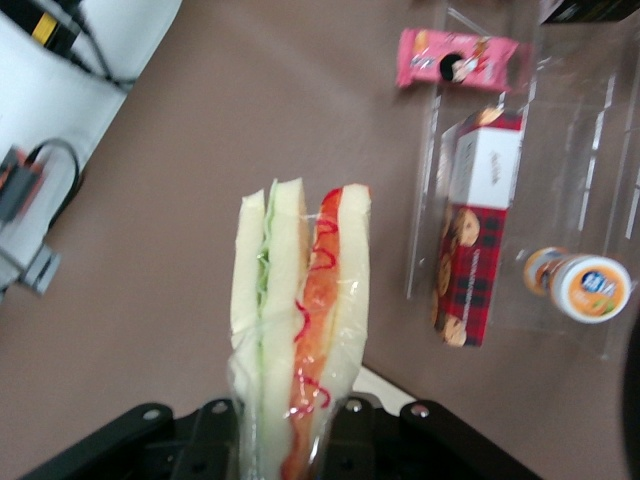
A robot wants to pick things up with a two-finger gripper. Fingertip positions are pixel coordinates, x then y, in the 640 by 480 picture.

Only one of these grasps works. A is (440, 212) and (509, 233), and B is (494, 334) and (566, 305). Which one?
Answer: A

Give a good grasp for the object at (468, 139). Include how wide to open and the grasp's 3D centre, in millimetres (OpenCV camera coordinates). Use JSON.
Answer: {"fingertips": [[437, 219], [513, 231]], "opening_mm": 79, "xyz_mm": [159, -16, 406]}

